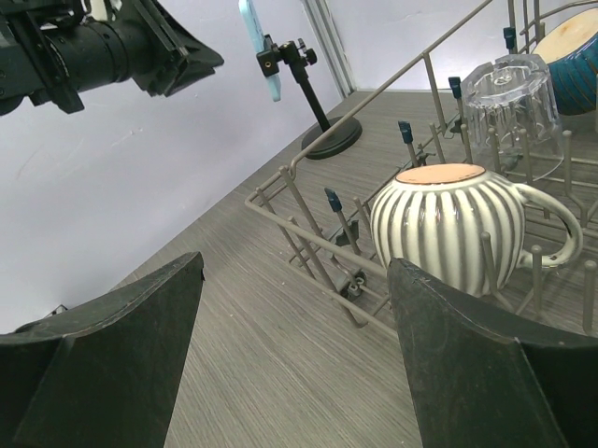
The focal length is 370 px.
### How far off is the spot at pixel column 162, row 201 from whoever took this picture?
69.0cm

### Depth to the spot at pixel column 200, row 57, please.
43.2cm

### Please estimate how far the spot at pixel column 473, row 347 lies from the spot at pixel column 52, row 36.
38.3cm

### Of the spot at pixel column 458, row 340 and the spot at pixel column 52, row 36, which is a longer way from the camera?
the spot at pixel column 52, row 36

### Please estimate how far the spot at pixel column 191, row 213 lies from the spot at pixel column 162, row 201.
6.2cm

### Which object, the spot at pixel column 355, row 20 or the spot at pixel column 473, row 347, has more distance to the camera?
the spot at pixel column 355, row 20

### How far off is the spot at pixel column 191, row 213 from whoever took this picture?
72.9cm

